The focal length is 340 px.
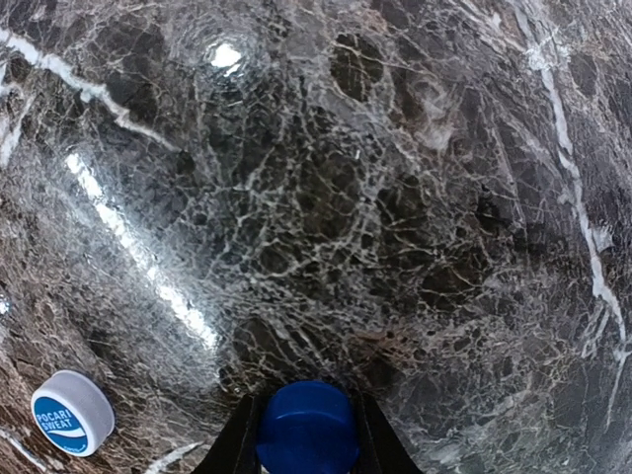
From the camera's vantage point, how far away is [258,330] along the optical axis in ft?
0.300

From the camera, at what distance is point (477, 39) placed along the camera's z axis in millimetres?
80

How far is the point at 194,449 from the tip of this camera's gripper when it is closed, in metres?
0.046

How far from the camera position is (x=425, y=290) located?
0.296 feet

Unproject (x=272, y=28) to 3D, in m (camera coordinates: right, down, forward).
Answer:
(-0.009, -0.057, 0.080)

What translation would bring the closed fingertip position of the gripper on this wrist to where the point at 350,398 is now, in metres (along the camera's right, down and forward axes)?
(0.013, -0.003, 0.001)

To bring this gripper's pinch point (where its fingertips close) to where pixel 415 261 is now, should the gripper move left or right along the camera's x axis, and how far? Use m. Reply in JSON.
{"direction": "right", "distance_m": 0.029}

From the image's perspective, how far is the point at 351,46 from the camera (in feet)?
0.266

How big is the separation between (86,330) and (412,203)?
0.107 metres

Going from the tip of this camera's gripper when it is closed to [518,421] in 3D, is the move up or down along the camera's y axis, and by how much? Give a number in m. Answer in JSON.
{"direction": "down", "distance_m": 0.018}

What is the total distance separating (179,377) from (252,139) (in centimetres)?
7.4

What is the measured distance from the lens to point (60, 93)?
0.081 metres

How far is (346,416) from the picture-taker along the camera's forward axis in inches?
3.26

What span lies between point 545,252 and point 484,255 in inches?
0.96

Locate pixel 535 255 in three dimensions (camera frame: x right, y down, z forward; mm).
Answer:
(72, 5, 89)

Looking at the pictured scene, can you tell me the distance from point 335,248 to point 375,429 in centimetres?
4.8

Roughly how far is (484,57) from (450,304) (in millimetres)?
74

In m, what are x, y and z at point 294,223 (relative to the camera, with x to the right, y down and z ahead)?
(-0.003, -0.004, 0.087)

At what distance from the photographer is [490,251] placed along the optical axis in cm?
8.9

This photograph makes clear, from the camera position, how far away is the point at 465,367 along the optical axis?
0.094 metres

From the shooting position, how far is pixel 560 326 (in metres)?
0.093

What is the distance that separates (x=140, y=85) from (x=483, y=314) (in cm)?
12.1
